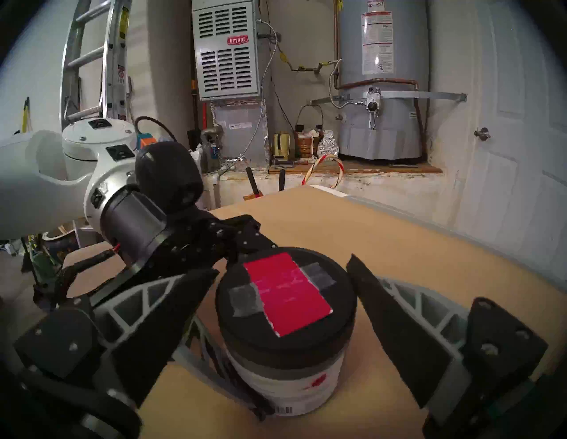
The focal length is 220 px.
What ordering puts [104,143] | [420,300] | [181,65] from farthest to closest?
[181,65] → [104,143] → [420,300]

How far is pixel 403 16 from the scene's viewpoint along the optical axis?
3.323 ft

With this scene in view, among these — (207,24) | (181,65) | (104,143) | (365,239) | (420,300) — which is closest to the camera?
(420,300)

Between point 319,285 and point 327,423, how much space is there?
0.094 meters

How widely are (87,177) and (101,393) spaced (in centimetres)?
19.7

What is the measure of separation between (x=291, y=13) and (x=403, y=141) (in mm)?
1383

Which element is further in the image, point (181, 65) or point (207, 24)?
point (181, 65)

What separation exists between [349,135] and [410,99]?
43.7 cm

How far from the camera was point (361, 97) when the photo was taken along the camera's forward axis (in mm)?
1273

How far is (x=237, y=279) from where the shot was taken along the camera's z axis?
10.6cm

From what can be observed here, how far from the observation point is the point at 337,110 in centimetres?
156.6

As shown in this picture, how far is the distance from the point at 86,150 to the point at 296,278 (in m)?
0.215

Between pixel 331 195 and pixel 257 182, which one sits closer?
pixel 331 195

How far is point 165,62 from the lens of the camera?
1.226 metres

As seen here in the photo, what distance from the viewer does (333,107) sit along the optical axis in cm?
157.3

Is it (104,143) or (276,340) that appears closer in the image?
(276,340)

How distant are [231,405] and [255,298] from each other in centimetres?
9.1

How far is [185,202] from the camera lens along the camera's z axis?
13.9cm

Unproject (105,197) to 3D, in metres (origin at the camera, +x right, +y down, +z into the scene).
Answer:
(-0.136, -0.013, 0.151)

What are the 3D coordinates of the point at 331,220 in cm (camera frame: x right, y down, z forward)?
(8.2, 0.9, 34.1)

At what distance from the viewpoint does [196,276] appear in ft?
0.319

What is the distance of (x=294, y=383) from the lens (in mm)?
88

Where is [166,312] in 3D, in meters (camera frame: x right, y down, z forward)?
(-0.042, 0.036, 0.073)
